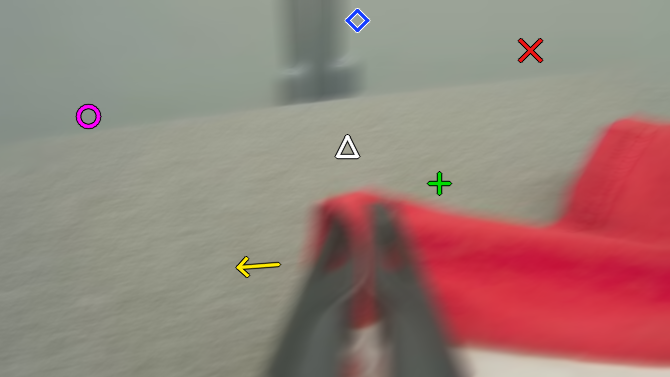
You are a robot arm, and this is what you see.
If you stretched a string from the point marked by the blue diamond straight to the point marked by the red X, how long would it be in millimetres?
Somewhere around 279 mm.
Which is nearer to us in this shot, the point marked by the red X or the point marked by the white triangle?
The point marked by the white triangle, I think.
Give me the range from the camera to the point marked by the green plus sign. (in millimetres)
It's roughly 214 mm from the lens.
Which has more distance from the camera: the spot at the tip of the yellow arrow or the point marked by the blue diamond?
That would be the point marked by the blue diamond.
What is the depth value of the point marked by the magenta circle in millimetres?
I'd say 530 mm.
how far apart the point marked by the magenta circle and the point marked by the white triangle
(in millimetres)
It's about 422 mm.
